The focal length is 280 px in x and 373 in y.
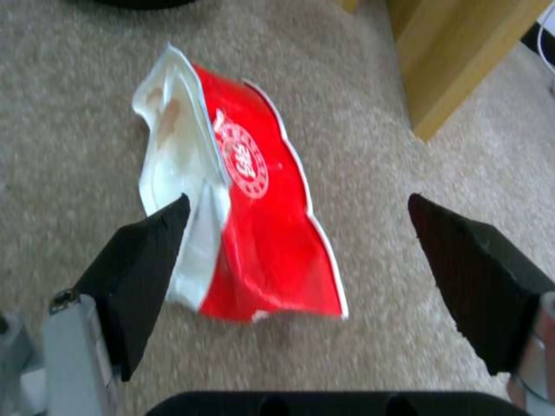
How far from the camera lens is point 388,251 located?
24.8cm

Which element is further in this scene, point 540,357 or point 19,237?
point 19,237

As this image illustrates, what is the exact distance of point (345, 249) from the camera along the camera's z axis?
0.751 ft

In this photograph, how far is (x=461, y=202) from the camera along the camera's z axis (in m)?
0.334

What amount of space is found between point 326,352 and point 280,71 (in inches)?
8.27

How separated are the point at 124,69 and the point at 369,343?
239 millimetres

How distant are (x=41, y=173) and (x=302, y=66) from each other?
0.247 meters

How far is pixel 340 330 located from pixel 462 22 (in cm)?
30.5

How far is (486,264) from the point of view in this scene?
0.083 metres

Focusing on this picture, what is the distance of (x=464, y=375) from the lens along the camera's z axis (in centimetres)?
22.5

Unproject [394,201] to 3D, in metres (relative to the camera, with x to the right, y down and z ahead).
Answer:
(0.117, -0.003, 0.282)

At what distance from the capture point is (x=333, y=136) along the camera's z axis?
28.5cm

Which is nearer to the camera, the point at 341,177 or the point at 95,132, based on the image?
the point at 95,132

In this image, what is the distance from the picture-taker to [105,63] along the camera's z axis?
20.9cm

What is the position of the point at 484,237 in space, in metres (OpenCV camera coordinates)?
(0.066, 0.008, 0.089)

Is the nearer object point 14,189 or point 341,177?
point 14,189

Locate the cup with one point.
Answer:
[254,220]

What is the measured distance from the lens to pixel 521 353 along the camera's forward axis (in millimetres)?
75
